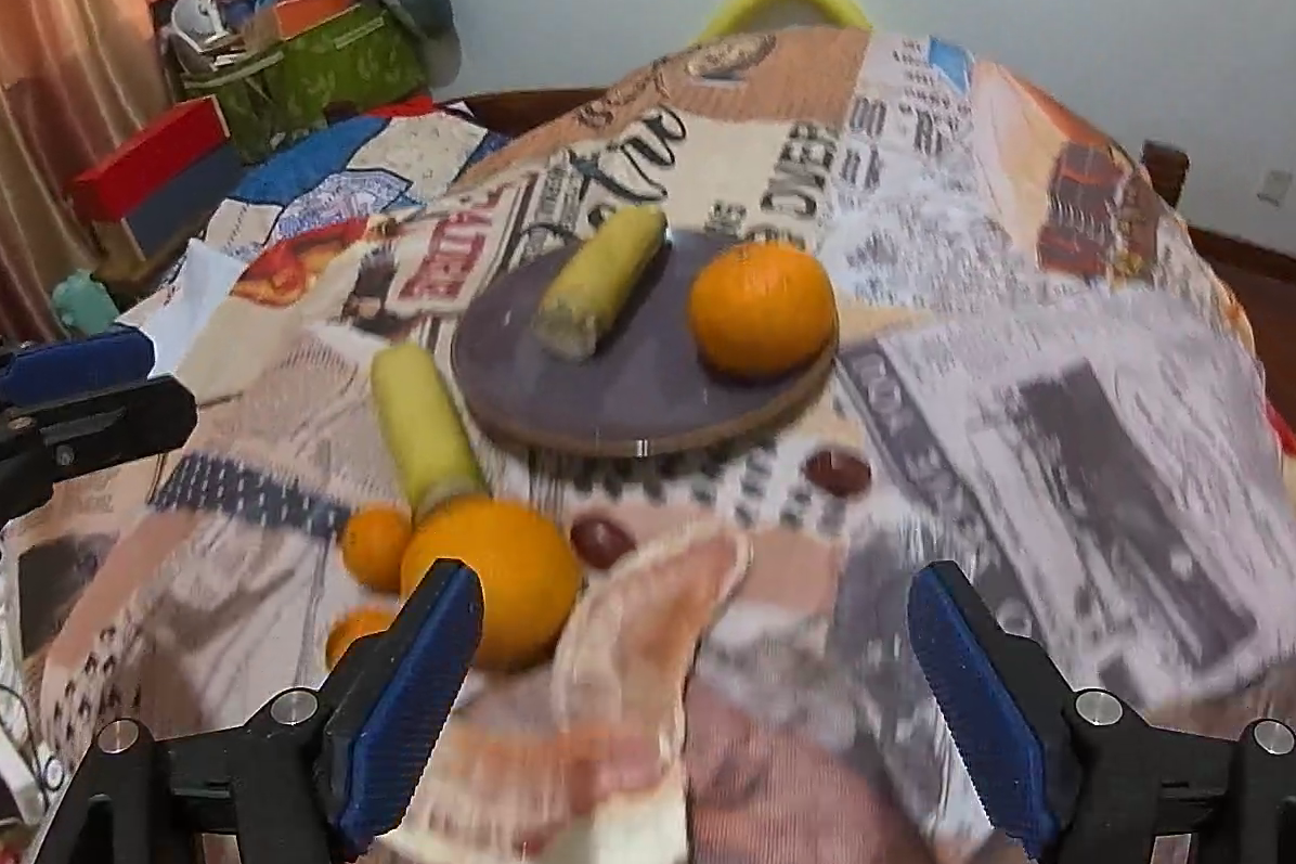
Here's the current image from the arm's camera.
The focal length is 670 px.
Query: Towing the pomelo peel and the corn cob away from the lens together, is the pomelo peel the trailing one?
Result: Yes.
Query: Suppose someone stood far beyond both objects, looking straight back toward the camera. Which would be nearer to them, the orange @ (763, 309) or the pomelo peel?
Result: The orange.
